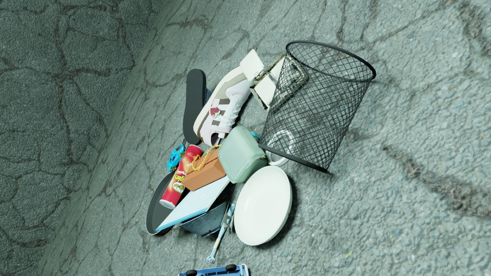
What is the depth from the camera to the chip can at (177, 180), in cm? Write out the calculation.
Opposite edges: (197, 146), (166, 207)
Real span across the view ≈ 22.2 cm
Span in the image = √((197 − 166)² + (207 − 146)²) = 68 px
Focal length ≈ 350 px
Distance from the camera = focal length × real span / span in the image = 350 × 22.2 / 68 = 114.3 cm
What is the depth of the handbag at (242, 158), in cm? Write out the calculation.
Opposite edges: (234, 127), (263, 167)
Real span across the view ≈ 12.4 cm
Span in the image = √((263 − 234)² + (167 − 127)²) = 49 px
Distance from the camera = focal length × real span / span in the image = 350 × 12.4 / 49 = 88.6 cm
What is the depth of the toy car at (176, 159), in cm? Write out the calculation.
Opposite edges: (182, 144), (168, 171)
Real span across the view ≈ 10.6 cm
Span in the image = √((182 − 168)² + (171 − 144)²) = 30 px
Distance from the camera = focal length × real span / span in the image = 350 × 10.6 / 30 = 123.7 cm
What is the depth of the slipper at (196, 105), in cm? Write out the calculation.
Opposite edges: (200, 69), (193, 144)
Real span across the view ≈ 26.6 cm
Span in the image = √((200 − 193)² + (144 − 69)²) = 75 px
Distance from the camera = focal length × real span / span in the image = 350 × 26.6 / 75 = 124.1 cm
